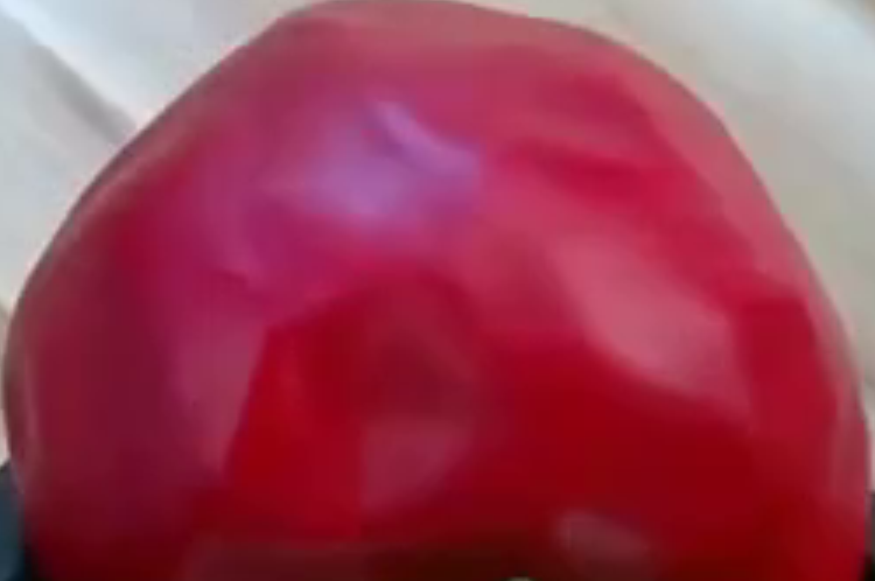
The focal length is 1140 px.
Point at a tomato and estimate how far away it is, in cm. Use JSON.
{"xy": [432, 383], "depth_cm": 6.5}
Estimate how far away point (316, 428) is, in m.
0.066
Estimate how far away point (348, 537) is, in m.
0.066
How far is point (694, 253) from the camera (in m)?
0.068
